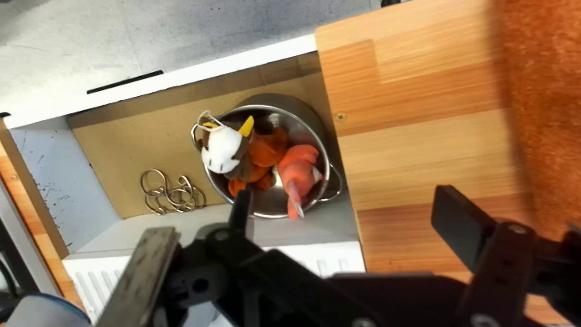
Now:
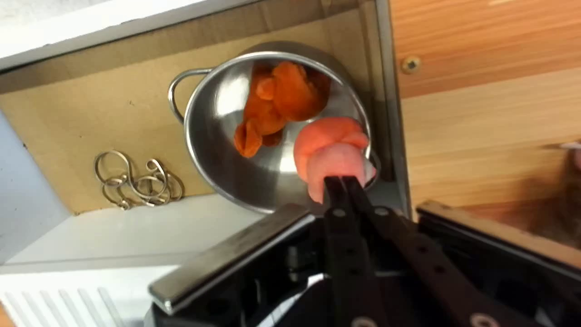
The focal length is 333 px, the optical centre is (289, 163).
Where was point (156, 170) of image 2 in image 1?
[185, 184]
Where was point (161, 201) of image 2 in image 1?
[188, 209]
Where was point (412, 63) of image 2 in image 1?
[340, 116]
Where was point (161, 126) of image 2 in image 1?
[189, 150]
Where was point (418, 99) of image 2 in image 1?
[348, 137]
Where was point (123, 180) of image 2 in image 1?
[160, 191]
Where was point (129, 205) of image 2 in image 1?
[164, 211]
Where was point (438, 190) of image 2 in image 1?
[367, 196]
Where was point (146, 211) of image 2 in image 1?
[176, 216]
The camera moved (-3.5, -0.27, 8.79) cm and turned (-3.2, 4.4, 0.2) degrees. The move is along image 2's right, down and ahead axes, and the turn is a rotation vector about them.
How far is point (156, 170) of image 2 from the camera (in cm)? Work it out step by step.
In image 1: (185, 184)
Lens distortion: small
Without the rotation = (185, 184) rotated by (3.2, -4.4, -0.2) degrees = (156, 166)
Disparity in y = 166 - 170 = -4 px, too small to triangulate
Depth by eye: about 31.0 cm
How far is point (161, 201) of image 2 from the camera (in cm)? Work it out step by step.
In image 1: (188, 209)
Lens distortion: small
Without the rotation = (188, 209) rotated by (3.2, -4.4, -0.2) degrees = (160, 192)
Disparity in y = 192 - 201 = -9 px, too small to triangulate
Depth by eye: about 32.1 cm
